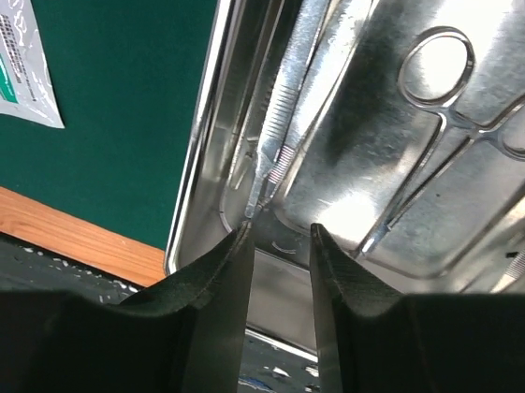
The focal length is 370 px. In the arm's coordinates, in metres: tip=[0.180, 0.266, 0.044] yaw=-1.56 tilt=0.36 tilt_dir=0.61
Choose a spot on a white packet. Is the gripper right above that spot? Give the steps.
White packet: at (25, 85)
Going straight down, the gripper lands at: (295, 195)
Offset right in the image ≈ -0.126 m
Offset up in the image ≈ 0.046 m
Image right, in the arm's axes = (cos(yaw), sin(yaw)) = (cos(-1.56), sin(-1.56)) = (0.011, -1.000)
Image up, in the arm's axes = (-sin(yaw), cos(yaw)) = (1.000, 0.011)
Move = offset right × image right + offset up × image up = -0.126 × (0.011, -1.000) + 0.046 × (1.000, 0.011) = (0.045, 0.127) m
Goal = tip + move = (0.180, 0.266) + (0.045, 0.127) = (0.225, 0.393) m
Length of the move = √(0.045² + 0.127²) = 0.135 m
Lined up (within 0.02 m)? 0.135 ≥ 0.02, so no
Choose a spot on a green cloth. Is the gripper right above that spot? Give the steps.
Green cloth: at (125, 26)
Going straight down, the gripper lands at: (295, 195)
Offset right in the image ≈ -0.067 m
Offset up in the image ≈ 0.073 m
Image right, in the arm's axes = (cos(yaw), sin(yaw)) = (cos(-1.56), sin(-1.56)) = (0.011, -1.000)
Image up, in the arm's axes = (-sin(yaw), cos(yaw)) = (1.000, 0.011)
Move = offset right × image right + offset up × image up = -0.067 × (0.011, -1.000) + 0.073 × (1.000, 0.011) = (0.072, 0.068) m
Goal = tip + move = (0.180, 0.266) + (0.072, 0.068) = (0.252, 0.334) m
Length of the move = √(0.072² + 0.068²) = 0.099 m
Lined up (within 0.02 m)? 0.099 ≥ 0.02, so no
